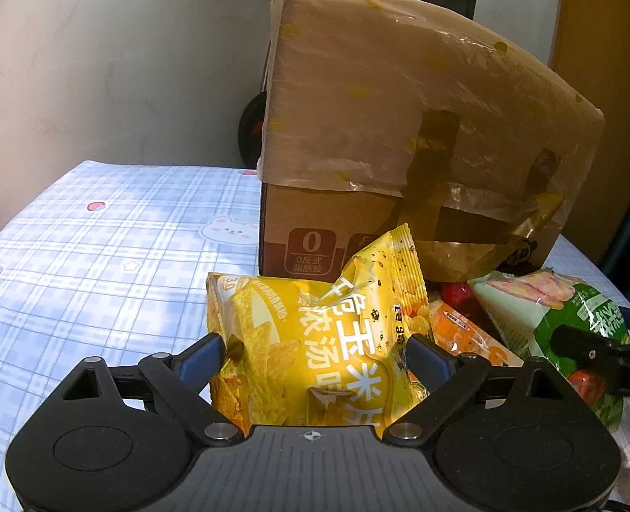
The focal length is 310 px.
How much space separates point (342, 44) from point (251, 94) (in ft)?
4.67

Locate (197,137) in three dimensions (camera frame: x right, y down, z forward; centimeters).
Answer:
(-51.0, -51.4, 123.2)

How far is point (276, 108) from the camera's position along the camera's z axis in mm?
176

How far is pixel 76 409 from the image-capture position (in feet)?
0.18

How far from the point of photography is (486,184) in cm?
21.1

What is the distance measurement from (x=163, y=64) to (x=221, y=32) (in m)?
0.32

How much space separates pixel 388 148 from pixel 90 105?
1.05 metres

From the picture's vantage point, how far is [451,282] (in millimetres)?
228

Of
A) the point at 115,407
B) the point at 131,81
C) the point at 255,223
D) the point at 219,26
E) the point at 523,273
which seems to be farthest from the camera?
the point at 219,26

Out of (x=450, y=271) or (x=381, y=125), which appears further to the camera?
(x=450, y=271)

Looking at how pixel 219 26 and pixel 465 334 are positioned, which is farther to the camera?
pixel 219 26

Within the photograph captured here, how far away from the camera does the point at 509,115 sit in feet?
0.58

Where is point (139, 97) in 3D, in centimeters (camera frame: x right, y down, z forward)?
(-63.3, -57.7, 90.4)

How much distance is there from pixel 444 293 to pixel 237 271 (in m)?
0.18

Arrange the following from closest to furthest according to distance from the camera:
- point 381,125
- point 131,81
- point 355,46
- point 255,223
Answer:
1. point 355,46
2. point 381,125
3. point 255,223
4. point 131,81

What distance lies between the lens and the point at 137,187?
0.41 m

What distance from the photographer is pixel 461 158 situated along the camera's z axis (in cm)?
19.8

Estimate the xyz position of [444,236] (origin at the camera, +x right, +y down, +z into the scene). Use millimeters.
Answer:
(102, -16, 233)

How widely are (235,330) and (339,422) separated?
0.06 metres

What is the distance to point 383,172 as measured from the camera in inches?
8.04

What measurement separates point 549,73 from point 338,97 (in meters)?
0.17

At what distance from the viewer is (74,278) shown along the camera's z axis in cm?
24.1

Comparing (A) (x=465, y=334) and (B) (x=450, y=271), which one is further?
(B) (x=450, y=271)
